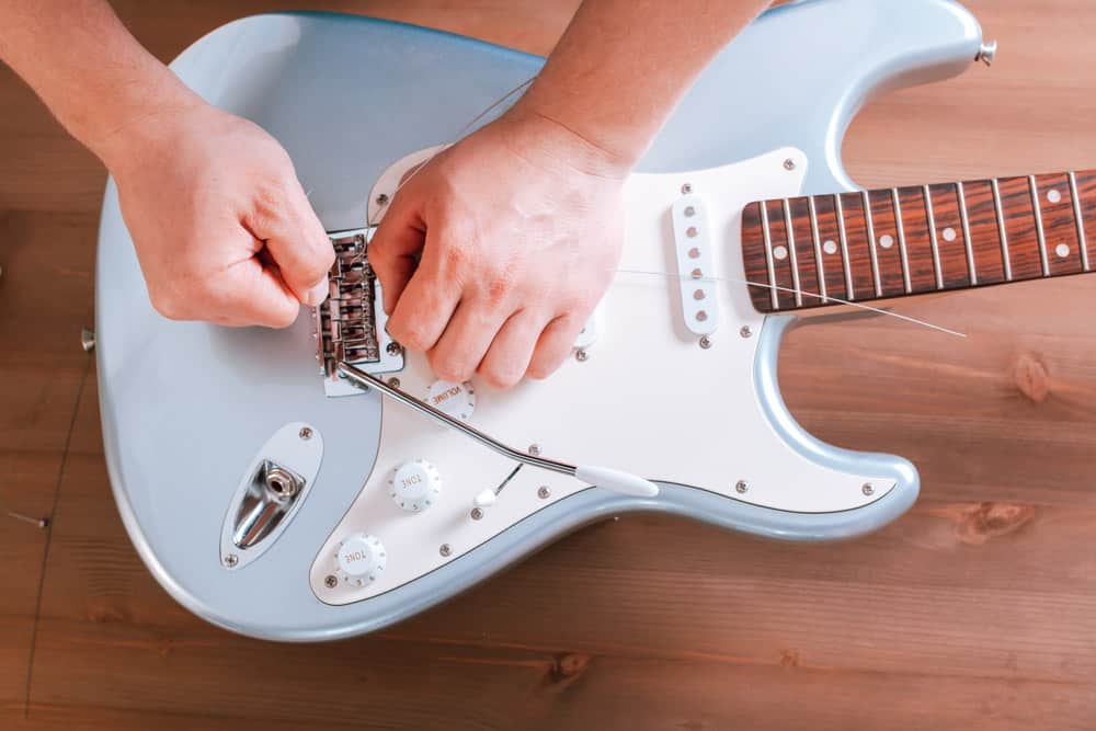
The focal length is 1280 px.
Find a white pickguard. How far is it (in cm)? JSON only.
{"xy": [608, 402], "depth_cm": 67.6}
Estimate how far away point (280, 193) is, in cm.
61.3
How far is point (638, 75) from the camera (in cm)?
58.7
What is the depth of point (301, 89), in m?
0.71
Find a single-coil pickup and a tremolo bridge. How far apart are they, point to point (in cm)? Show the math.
Single-coil pickup: pixel (695, 265), depth ≈ 68.5 cm
Tremolo bridge: pixel (352, 318), depth ≈ 68.6 cm
Gap across the image ≈ 18.5 cm
Depth gap = 68.6 - 68.5 = 0.1 cm
Straight-line distance = sqrt(gap across the image^2 + depth gap^2) = sqrt(18.5^2 + 0.1^2) = 18.5 cm
